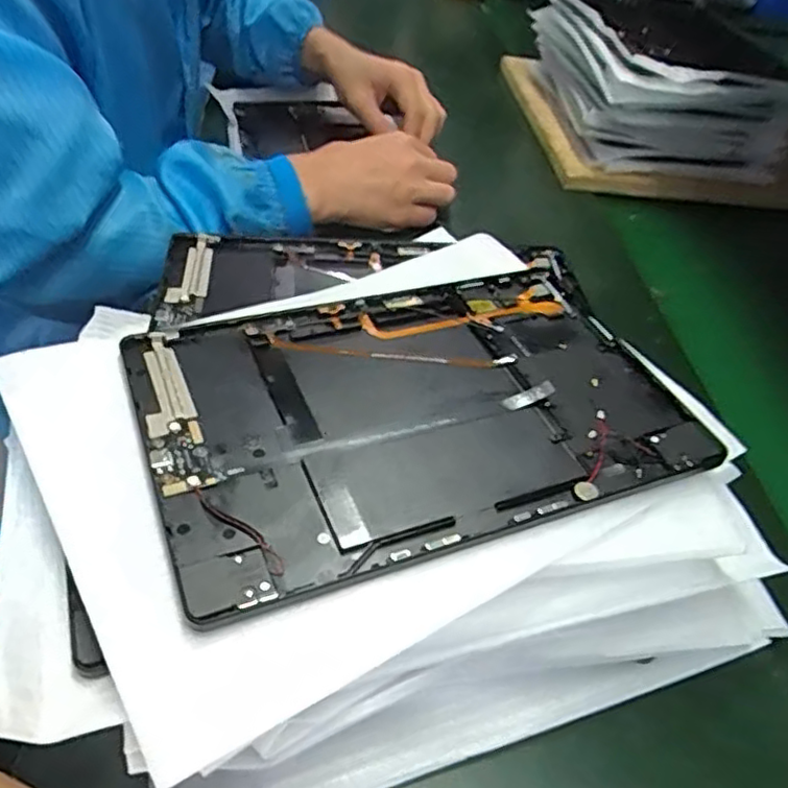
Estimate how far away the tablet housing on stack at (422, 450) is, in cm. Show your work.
Edges: (181, 604), (719, 442)
Actual span ≈ 25.0 cm
Span in pixels = sqrt((719 - 181)^2 + (604 - 442)^2) = 562 px
Focal length ≈ 680 px
Depth = focal length * actual span / span in pixels = 680 * 25.0 / 562 = 30.2 cm
